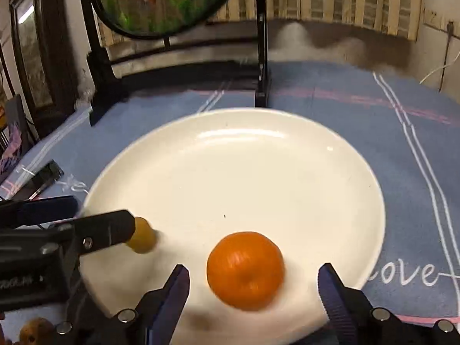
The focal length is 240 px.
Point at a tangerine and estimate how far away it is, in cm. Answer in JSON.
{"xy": [244, 264], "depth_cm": 12.4}
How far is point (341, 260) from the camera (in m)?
0.152
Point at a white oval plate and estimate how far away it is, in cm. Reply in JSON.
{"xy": [205, 177], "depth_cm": 23.1}
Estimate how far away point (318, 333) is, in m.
0.133
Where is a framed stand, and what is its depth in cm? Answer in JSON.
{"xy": [240, 74], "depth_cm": 35.9}
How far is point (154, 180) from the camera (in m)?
0.232
